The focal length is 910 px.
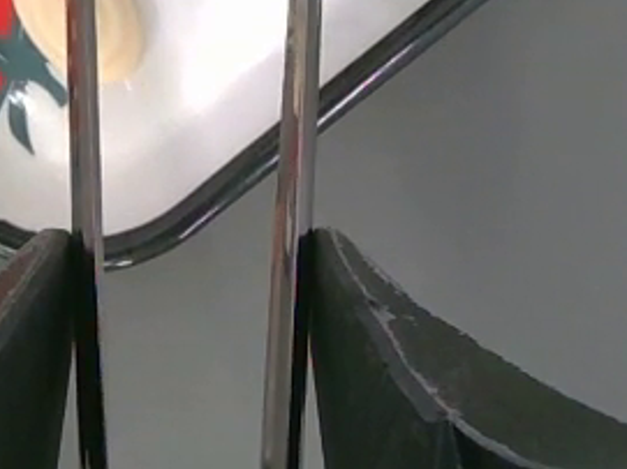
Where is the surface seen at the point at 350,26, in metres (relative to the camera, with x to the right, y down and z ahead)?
(0.009, -0.052, 0.225)

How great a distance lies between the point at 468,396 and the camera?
0.286 ft

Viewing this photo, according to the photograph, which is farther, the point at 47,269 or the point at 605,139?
the point at 605,139

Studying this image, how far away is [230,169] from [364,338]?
0.423 ft

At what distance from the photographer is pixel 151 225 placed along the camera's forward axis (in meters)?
0.22

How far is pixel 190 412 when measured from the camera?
0.822 ft

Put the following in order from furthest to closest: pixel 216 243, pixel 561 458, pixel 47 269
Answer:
1. pixel 216 243
2. pixel 47 269
3. pixel 561 458

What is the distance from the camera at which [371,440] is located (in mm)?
96

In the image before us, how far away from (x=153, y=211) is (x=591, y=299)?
0.399 ft

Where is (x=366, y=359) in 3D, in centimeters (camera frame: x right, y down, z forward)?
(0.5, 1.3, 9.9)

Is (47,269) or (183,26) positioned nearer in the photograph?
(47,269)

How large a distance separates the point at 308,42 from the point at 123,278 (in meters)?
0.08

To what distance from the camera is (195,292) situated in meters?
0.24

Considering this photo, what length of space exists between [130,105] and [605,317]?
141 mm

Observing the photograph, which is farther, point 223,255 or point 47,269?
point 223,255

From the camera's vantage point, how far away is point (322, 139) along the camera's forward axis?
236mm

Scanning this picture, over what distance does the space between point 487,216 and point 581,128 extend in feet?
0.11

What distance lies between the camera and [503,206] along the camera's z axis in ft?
0.82

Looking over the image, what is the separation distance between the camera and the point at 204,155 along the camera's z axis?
227 mm

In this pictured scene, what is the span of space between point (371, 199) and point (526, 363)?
6.4cm

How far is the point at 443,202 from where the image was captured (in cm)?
24.6

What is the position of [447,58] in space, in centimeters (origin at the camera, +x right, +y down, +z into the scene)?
(3.4, -4.6, 23.6)

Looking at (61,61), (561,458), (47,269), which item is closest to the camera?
(561,458)
